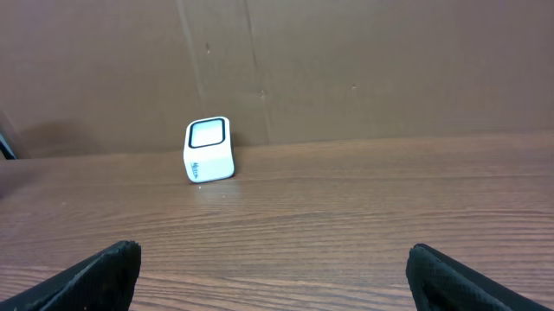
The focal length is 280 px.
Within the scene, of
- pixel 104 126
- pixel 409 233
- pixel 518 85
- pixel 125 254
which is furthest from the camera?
pixel 104 126

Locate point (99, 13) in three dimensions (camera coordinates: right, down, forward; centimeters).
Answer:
(-37.7, -30.6, 60.1)

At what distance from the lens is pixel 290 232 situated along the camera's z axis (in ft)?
1.241

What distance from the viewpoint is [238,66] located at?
1.970ft

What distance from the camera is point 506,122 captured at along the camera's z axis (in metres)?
0.555

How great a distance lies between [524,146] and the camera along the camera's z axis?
49.3cm

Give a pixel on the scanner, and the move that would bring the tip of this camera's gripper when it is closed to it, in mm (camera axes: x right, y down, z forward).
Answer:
(209, 149), offset (-120, -43, 420)

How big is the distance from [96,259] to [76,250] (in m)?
0.421

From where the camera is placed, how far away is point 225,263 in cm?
34.5

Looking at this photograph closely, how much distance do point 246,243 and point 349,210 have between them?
0.502ft

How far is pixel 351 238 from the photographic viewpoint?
353mm

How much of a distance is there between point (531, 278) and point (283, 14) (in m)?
0.528

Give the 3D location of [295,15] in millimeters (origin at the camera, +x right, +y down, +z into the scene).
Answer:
(40, -265, 535)

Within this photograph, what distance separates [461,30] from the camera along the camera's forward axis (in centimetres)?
49.8

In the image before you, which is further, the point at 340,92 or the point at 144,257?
the point at 340,92

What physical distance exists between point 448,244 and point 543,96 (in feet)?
1.382

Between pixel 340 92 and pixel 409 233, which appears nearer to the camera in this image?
pixel 409 233

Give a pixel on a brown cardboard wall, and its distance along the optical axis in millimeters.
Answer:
[346,69], 565 millimeters

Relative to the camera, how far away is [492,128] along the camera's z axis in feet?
1.857
